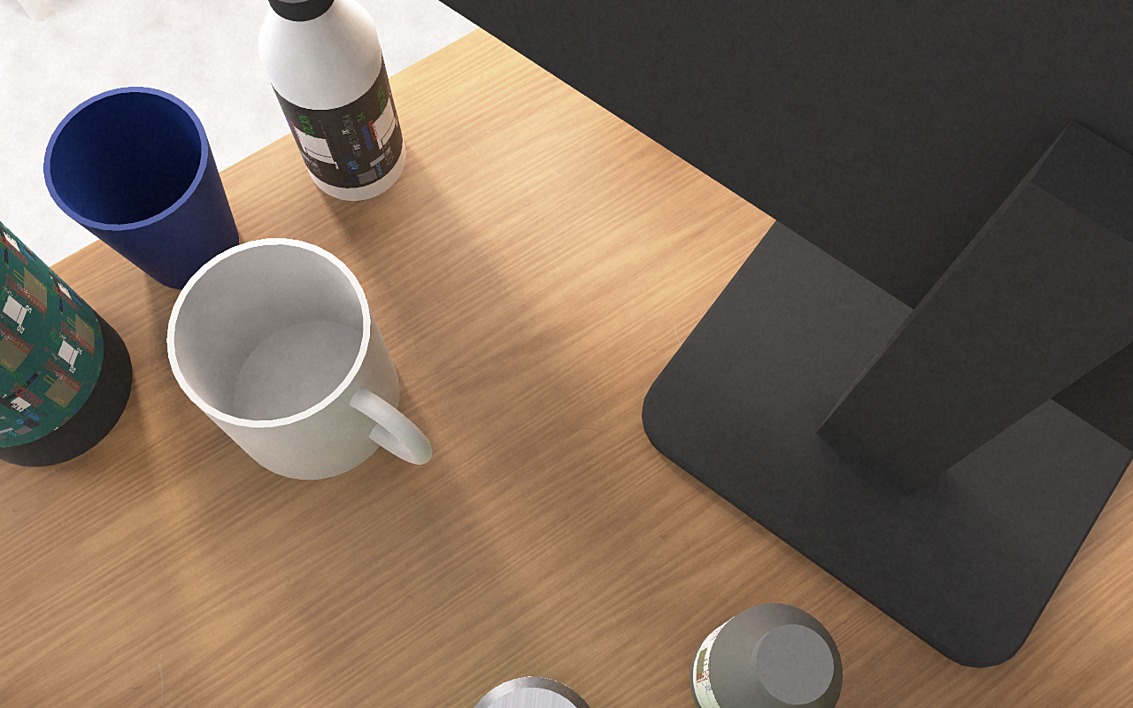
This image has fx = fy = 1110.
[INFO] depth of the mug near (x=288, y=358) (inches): 23
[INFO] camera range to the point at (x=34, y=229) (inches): 57
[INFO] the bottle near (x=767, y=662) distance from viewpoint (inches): 17
